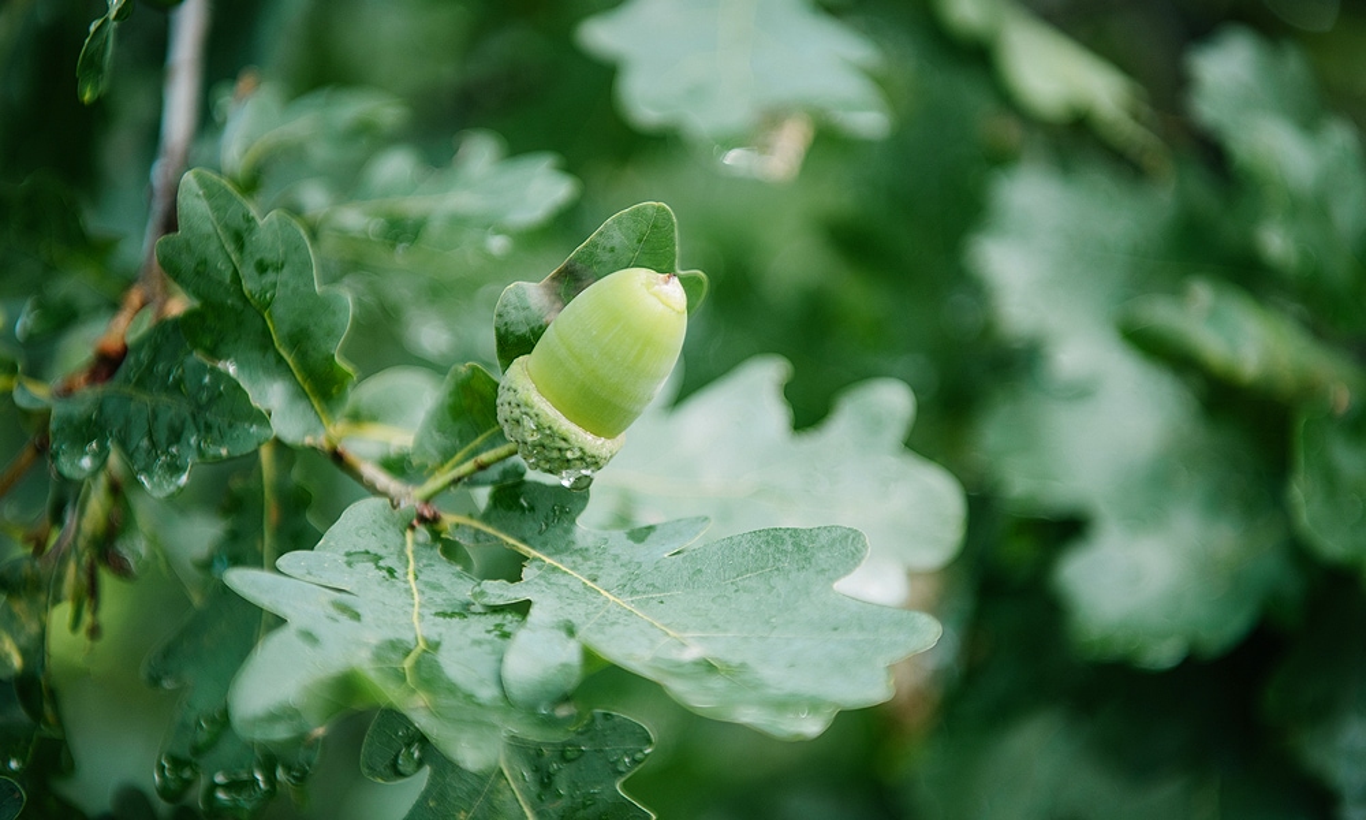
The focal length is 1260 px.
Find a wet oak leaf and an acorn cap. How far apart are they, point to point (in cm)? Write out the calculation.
Wet oak leaf: at (709, 610), depth ≈ 13.3 cm
Acorn cap: at (547, 428), depth ≈ 13.7 cm
Offset across the image ≈ 2.6 cm
Depth offset = 13.7 - 13.3 = 0.4 cm
Total distance = √(offset across the image² + depth offset²) = √(2.6² + 0.4²) = 2.6 cm
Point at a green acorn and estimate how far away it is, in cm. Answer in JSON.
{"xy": [593, 372], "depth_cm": 13.4}
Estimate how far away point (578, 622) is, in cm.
13.2
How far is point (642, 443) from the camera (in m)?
0.194
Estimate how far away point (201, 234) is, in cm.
15.1
